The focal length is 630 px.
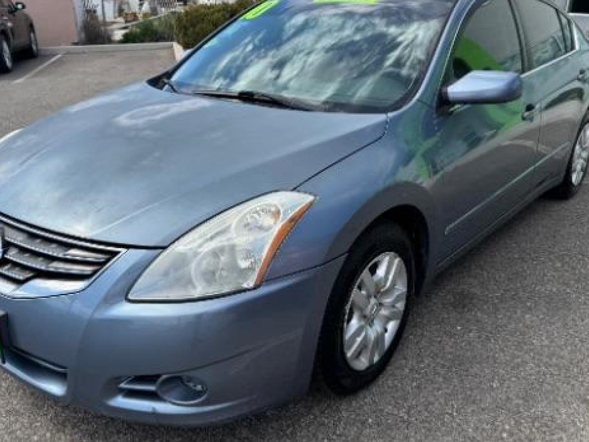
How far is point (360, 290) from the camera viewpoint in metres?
2.40

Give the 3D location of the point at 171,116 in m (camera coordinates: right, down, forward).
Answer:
(-0.53, -0.45, 2.75)

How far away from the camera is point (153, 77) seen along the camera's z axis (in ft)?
11.7

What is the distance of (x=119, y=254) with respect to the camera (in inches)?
76.3

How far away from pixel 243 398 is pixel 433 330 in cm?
134

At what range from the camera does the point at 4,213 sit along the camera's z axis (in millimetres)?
2213

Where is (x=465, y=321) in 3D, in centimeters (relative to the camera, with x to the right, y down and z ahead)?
(85, 50, 314)

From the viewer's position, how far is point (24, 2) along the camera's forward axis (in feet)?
60.0

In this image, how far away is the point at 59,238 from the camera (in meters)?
2.02

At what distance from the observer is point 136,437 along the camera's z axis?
7.70 feet

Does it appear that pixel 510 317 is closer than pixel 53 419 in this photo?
No

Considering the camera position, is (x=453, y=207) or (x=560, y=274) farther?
(x=560, y=274)

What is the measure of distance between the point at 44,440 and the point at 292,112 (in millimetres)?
1617

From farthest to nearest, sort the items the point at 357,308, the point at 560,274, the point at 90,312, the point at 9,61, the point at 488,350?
the point at 9,61 → the point at 560,274 → the point at 488,350 → the point at 357,308 → the point at 90,312

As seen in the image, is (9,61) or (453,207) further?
(9,61)

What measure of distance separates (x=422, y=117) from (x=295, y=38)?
3.02 ft

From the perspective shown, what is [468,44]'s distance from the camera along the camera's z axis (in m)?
3.12

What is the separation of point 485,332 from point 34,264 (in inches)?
81.7

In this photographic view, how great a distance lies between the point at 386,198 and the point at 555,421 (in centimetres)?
108

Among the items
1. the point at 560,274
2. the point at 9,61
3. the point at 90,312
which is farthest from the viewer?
the point at 9,61

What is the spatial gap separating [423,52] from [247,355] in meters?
1.69

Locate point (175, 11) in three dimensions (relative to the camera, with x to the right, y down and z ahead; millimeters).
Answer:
(-4006, -7051, 21328)

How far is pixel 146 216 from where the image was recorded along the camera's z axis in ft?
6.60
